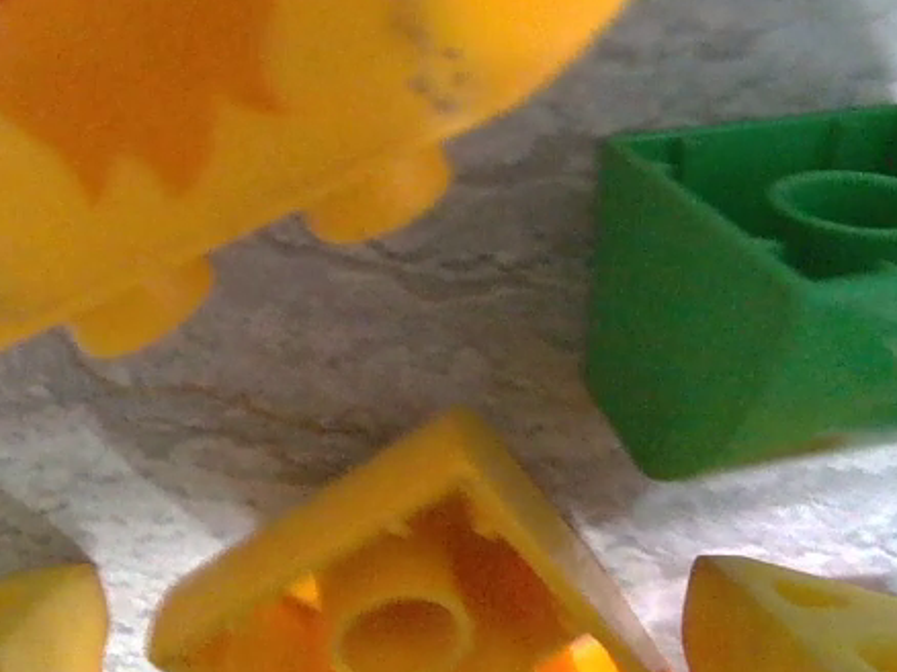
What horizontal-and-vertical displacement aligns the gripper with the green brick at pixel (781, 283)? 1.0 in right; 2.0 in up
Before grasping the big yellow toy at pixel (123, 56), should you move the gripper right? No
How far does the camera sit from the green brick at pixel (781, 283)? 2.0 in
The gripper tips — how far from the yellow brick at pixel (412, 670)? 0.7 in
